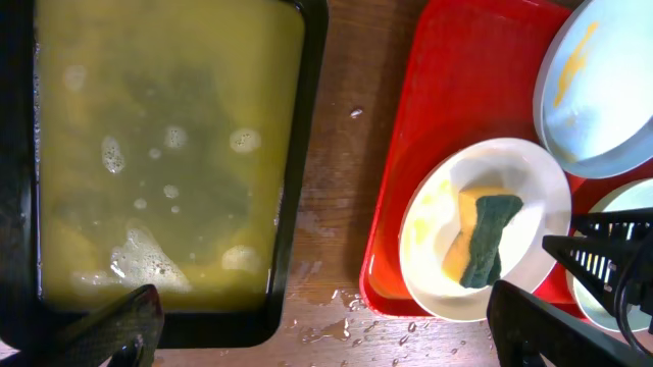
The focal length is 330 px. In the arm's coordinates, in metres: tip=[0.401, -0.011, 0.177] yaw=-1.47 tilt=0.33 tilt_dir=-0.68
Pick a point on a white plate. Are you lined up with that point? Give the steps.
White plate: at (508, 163)
Where the gripper would land: (274, 175)
Offset right in the image ≈ 0.221 m
Offset up in the image ≈ 0.004 m
Image right, in the arm's axes = (cos(yaw), sin(yaw)) = (cos(-1.47), sin(-1.47)) = (0.101, -0.995)
Image up, in the arm's axes = (-sin(yaw), cos(yaw)) = (0.995, 0.101)
Move = offset right × image right + offset up × image up = 0.221 × (0.101, -0.995) + 0.004 × (0.995, 0.101) = (0.026, -0.219) m
New position = tip + move = (0.401, -0.011) + (0.026, -0.219) = (0.427, -0.230) m
Length of the move = √(0.026² + (-0.219)²) = 0.221 m
Lined up (within 0.02 m)? 0.221 ≥ 0.02, so no
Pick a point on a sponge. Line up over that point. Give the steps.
Sponge: at (491, 205)
Where the gripper would land: (274, 175)
Offset right in the image ≈ 0.187 m
Offset up in the image ≈ -0.029 m
Image right, in the arm's axes = (cos(yaw), sin(yaw)) = (cos(-1.47), sin(-1.47)) = (0.101, -0.995)
Image up, in the arm's axes = (-sin(yaw), cos(yaw)) = (0.995, 0.101)
Move = offset right × image right + offset up × image up = 0.187 × (0.101, -0.995) + (-0.029) × (0.995, 0.101) = (-0.010, -0.189) m
New position = tip + move = (0.401, -0.011) + (-0.010, -0.189) = (0.391, -0.200) m
Length of the move = √((-0.010)² + (-0.189)²) = 0.189 m
Lined up to begin with (within 0.02 m)? 0.189 ≥ 0.02, so no
